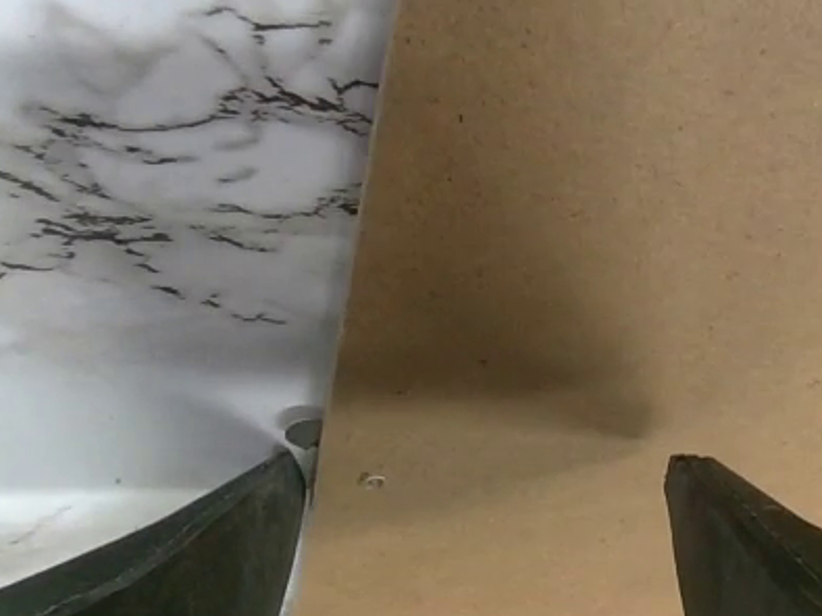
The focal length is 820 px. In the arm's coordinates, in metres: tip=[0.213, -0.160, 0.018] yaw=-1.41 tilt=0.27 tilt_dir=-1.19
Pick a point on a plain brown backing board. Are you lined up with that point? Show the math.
Plain brown backing board: at (779, 167)
Spot straight below the gripper: (480, 447)
Offset right in the image ~ 0.047 m
Offset up in the image ~ 0.055 m
Image right, in the arm's axes = (cos(yaw), sin(yaw)) = (cos(-1.41), sin(-1.41)) = (0.160, -0.987)
Image up, in the arm's axes = (-sin(yaw), cos(yaw)) = (0.987, 0.160)
Move = offset right * image right + offset up * image up = 0.047 * (0.160, -0.987) + 0.055 * (0.987, 0.160) = (0.062, -0.038) m
Goal = tip + move = (0.213, -0.160) + (0.062, -0.038) = (0.275, -0.198) m
Distance to move = sqrt(0.062**2 + (-0.038)**2) = 0.073 m
Lined up (within 0.02 m)? 0.073 >= 0.02, so no
